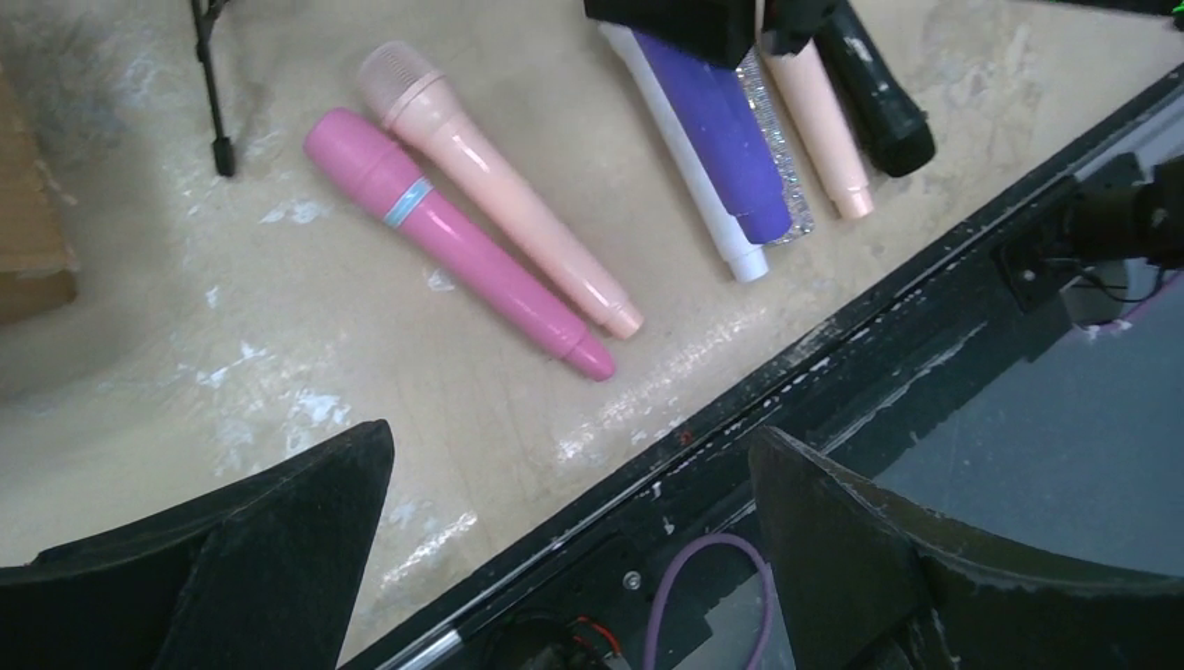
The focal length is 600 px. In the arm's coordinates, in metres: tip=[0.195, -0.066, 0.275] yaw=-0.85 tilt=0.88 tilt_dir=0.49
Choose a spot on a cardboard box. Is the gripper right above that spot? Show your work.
Cardboard box: pixel (27, 278)
Going straight down, the gripper lands at: (478, 376)
Gap right in the image ~ -0.202 m
Gap up in the image ~ 0.049 m
Image right, in the arm's axes = (cos(yaw), sin(yaw)) = (cos(-0.85), sin(-0.85)) = (0.660, -0.751)
Image up, in the arm's axes = (-sin(yaw), cos(yaw)) = (0.751, 0.660)
Move = gap right * image right + gap up * image up = -0.202 * (0.660, -0.751) + 0.049 * (0.751, 0.660) = (-0.097, 0.184) m
Target = tip + move = (0.195, -0.066) + (-0.097, 0.184) = (0.098, 0.118) m
Length of the move = sqrt((-0.097)**2 + 0.184**2) = 0.208 m
Lined up (within 0.02 m)? 0.208 >= 0.02, so no
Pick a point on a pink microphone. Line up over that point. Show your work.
Pink microphone: pixel (363, 161)
Going straight down, the gripper lands at: (478, 376)
Gap right in the image ~ -0.070 m
Gap up in the image ~ 0.125 m
Image right, in the arm's axes = (cos(yaw), sin(yaw)) = (cos(-0.85), sin(-0.85)) = (0.660, -0.751)
Image up, in the arm's axes = (-sin(yaw), cos(yaw)) = (0.751, 0.660)
Move = gap right * image right + gap up * image up = -0.070 * (0.660, -0.751) + 0.125 * (0.751, 0.660) = (0.048, 0.135) m
Target = tip + move = (0.195, -0.066) + (0.048, 0.135) = (0.243, 0.069) m
Length of the move = sqrt(0.048**2 + 0.135**2) = 0.143 m
Lined up before moving (within 0.02 m)? 0.143 >= 0.02, so no
